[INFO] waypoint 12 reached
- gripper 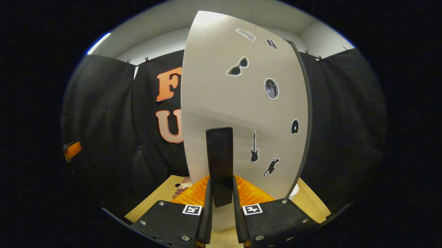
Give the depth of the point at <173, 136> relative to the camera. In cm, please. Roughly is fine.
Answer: approximately 95 cm
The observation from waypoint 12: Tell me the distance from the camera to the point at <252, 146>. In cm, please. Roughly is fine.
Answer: approximately 16 cm
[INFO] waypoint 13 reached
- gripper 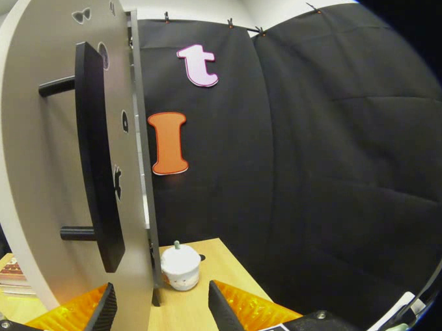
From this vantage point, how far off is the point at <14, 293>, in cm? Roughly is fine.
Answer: approximately 10 cm
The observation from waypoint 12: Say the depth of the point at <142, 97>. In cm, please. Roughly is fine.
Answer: approximately 89 cm
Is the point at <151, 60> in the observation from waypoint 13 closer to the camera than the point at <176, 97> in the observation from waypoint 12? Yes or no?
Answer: yes
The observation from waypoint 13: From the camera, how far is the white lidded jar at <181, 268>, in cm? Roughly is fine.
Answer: approximately 20 cm
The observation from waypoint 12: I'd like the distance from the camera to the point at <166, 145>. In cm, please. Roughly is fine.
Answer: approximately 96 cm
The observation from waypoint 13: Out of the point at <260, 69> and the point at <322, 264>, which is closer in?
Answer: the point at <322, 264>
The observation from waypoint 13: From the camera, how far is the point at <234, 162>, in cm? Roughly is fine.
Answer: approximately 37 cm
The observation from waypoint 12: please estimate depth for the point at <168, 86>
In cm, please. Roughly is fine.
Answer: approximately 88 cm
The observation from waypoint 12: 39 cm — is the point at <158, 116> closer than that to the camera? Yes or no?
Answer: no
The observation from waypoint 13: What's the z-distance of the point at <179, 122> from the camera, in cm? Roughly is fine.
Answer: approximately 33 cm
